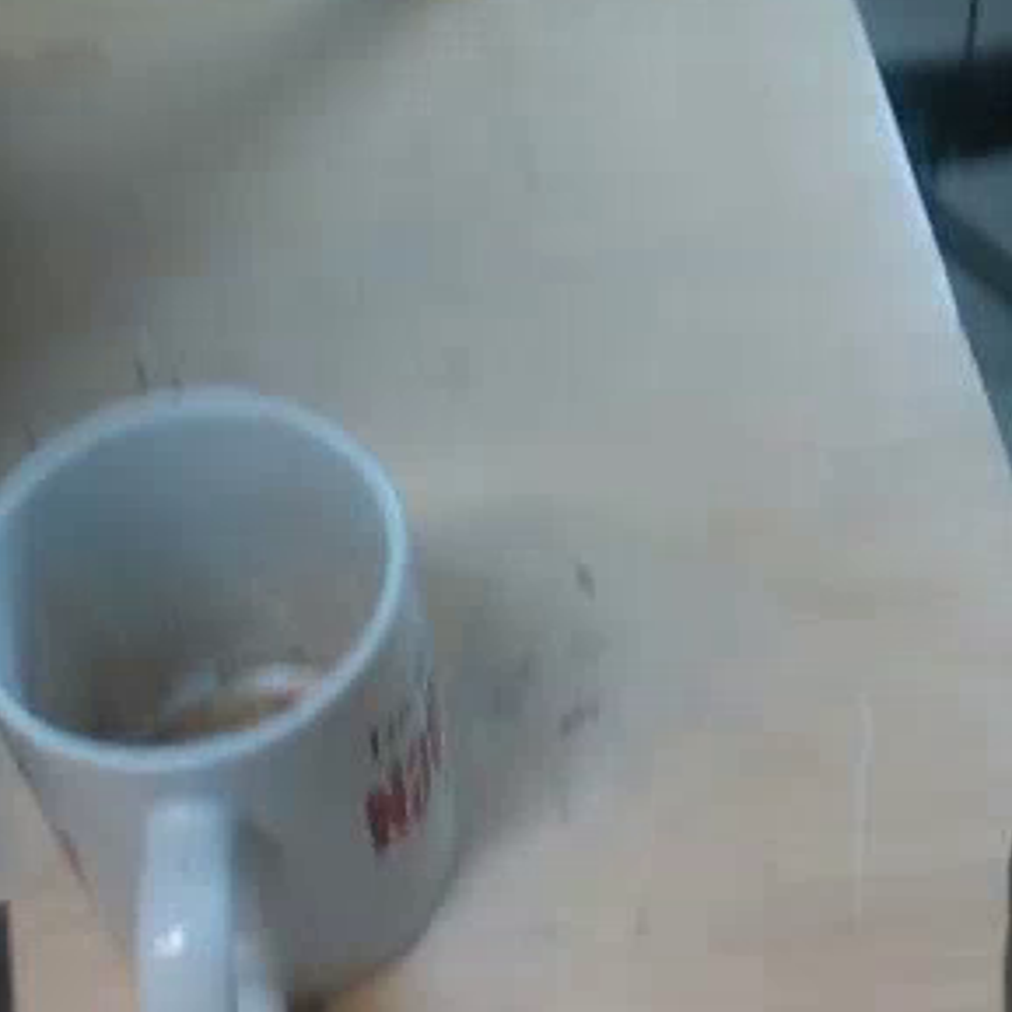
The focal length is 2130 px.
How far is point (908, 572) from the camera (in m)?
0.48
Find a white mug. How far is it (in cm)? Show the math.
Location: (190, 593)
Opposite edges: (104, 410), (361, 970)
Size in the image = sqrt((361 - 104)**2 + (970 - 410)**2) = 616 px
Physical size ~ 12.3 cm
Distance = focal length * physical size / size in the image = 2130 * 12.3 / 616 = 42.5 cm
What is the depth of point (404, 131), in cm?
58.6
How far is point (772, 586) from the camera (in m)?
0.49
